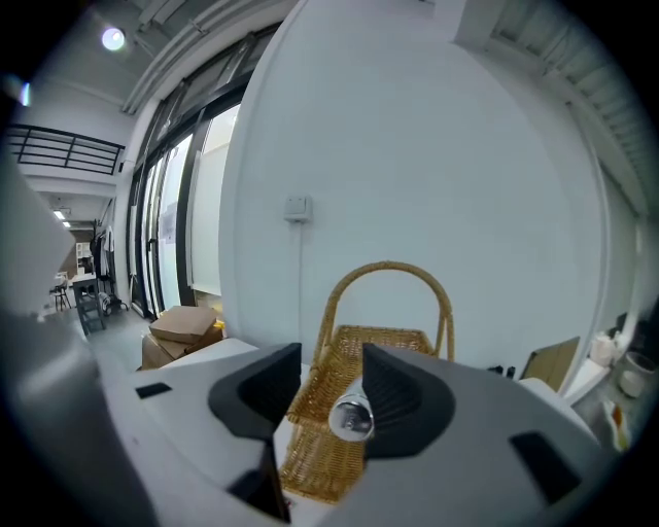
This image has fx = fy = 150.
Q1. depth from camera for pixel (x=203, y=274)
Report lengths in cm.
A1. Roughly 111.1 centimetres.

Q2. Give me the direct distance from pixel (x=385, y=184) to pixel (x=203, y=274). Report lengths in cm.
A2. Roughly 146.3 centimetres.

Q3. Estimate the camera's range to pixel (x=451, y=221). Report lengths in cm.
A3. Roughly 40.2 centimetres.

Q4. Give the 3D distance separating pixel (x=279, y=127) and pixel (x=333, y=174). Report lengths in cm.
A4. Roughly 34.1 centimetres.

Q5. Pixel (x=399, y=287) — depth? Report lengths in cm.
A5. Roughly 45.5 centimetres.

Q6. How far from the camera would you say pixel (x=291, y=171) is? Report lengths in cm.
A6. Roughly 49.9 centimetres.

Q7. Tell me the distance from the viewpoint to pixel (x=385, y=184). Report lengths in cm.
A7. Roughly 43.7 centimetres.

